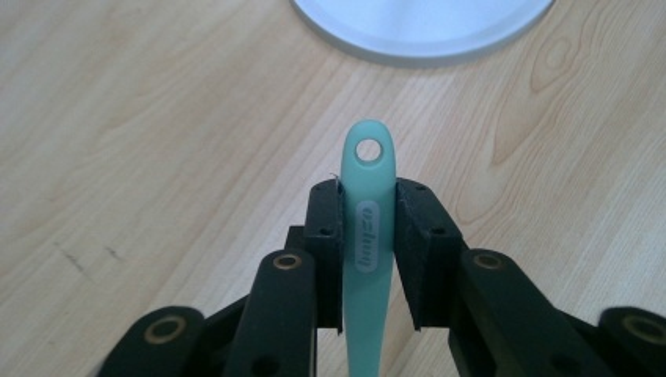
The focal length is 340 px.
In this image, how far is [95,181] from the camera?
23.5cm

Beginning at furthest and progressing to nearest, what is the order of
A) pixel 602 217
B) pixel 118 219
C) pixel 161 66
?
pixel 161 66 > pixel 118 219 > pixel 602 217

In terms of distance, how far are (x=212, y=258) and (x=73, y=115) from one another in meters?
0.155

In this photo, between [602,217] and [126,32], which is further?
[126,32]

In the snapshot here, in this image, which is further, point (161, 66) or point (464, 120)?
point (161, 66)

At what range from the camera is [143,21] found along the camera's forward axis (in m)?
0.262

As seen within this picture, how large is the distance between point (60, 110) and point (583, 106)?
1.190 ft

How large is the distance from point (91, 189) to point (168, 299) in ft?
0.317

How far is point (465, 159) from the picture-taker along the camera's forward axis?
0.214m

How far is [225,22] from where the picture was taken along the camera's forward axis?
0.834ft

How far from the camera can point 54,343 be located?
0.213 meters

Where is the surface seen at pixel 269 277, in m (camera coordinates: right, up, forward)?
(-0.013, -0.018, 0.067)

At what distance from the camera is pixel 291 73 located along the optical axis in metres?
0.240

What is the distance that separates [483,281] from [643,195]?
0.203 meters

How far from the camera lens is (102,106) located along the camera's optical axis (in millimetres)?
248

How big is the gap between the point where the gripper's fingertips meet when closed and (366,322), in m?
0.038

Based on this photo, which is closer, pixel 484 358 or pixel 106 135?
pixel 484 358

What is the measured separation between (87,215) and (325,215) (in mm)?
220

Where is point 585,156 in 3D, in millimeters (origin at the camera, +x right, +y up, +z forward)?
(154, 20, 207)

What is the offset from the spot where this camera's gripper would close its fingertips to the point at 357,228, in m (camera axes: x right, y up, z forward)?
(-0.002, -0.005, -0.010)

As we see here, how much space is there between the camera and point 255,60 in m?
0.245

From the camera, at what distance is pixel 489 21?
0.223 meters

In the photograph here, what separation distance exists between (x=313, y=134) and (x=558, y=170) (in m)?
0.154

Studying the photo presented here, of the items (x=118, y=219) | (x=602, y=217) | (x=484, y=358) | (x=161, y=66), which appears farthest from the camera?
(x=161, y=66)

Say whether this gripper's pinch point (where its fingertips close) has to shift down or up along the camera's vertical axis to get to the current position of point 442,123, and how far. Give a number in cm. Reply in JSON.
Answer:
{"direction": "up", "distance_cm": 5.0}

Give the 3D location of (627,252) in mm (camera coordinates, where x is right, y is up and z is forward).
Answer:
(167, -36, 192)

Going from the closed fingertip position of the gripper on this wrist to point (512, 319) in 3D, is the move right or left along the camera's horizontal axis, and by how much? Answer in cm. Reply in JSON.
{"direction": "right", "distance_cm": 2.0}
